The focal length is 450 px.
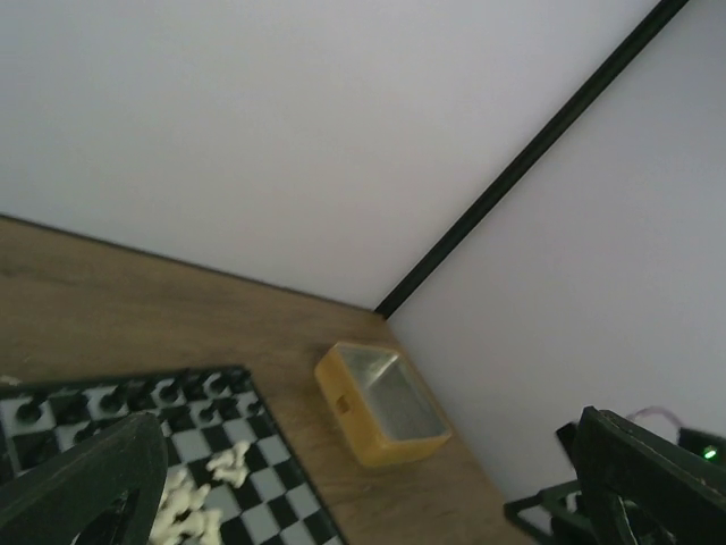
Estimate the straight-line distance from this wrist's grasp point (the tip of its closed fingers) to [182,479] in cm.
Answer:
38.4

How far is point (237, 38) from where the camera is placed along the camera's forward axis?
21.31 inches

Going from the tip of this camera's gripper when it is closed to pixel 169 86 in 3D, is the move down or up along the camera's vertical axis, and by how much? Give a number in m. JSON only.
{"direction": "up", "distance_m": 0.267}

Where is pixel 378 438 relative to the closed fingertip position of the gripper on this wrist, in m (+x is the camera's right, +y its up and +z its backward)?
(0.014, -0.185, -0.505)

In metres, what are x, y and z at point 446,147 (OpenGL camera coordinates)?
(0.150, 0.247, -0.848)

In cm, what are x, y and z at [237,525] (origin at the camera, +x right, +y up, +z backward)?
(-12.1, -23.1, -41.0)

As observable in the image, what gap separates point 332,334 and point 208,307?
0.26m

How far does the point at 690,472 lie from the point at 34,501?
0.306ft

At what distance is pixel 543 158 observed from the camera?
3.142 ft

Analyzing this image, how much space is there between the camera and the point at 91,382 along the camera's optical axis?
42.0 cm

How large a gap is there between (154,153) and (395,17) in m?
0.38

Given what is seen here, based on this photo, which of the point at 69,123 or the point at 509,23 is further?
the point at 509,23

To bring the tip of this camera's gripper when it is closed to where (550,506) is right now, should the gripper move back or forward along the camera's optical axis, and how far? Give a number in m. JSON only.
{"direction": "forward", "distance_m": 0.284}

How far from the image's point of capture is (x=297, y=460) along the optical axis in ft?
1.72

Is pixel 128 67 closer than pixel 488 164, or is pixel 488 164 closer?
pixel 128 67

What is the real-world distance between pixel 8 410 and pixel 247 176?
0.43 metres

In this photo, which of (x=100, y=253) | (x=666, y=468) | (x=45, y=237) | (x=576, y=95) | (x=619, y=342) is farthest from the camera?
(x=576, y=95)

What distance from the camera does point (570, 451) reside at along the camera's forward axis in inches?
18.55

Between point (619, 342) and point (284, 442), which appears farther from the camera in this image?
point (619, 342)

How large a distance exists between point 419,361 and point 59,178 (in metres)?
0.77

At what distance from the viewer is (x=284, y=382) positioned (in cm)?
64.2

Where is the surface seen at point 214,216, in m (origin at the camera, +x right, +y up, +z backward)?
(-0.241, 0.095, -0.701)

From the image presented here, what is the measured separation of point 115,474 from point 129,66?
0.56 metres

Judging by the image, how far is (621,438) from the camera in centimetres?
7.8

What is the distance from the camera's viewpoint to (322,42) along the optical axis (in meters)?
0.59

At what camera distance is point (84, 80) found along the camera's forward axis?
494 millimetres

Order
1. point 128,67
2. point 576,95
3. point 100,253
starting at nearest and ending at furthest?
1. point 128,67
2. point 100,253
3. point 576,95
